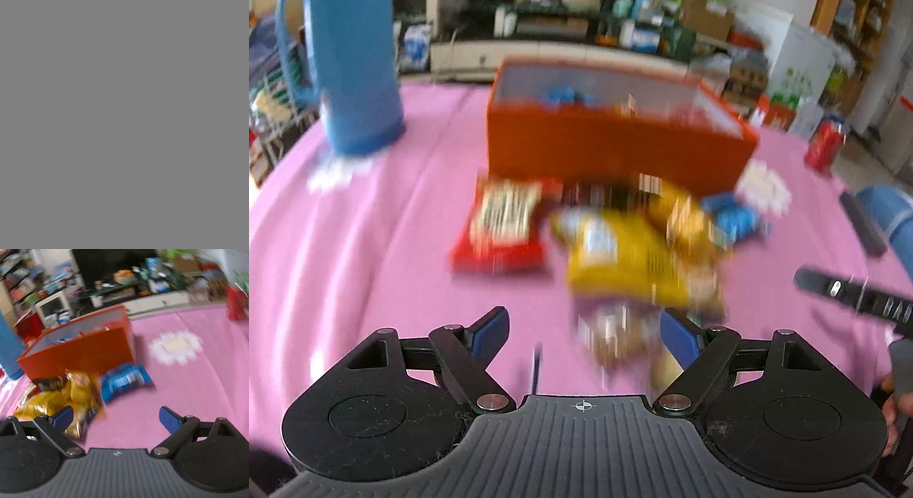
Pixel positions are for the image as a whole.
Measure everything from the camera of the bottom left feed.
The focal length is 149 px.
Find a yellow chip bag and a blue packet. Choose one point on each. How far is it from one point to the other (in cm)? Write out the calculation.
Yellow chip bag: pixel (68, 398), depth ≈ 24.0 cm
Blue packet: pixel (126, 379), depth ≈ 24.8 cm
Gap across the image ≈ 10.4 cm
Depth gap = 24.8 - 24.0 = 0.8 cm
Total distance = √(gap across the image² + depth gap²) = √(10.4² + 0.8²) = 10.4 cm
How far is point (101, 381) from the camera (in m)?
0.29
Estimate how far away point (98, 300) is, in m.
1.50
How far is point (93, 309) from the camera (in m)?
1.54
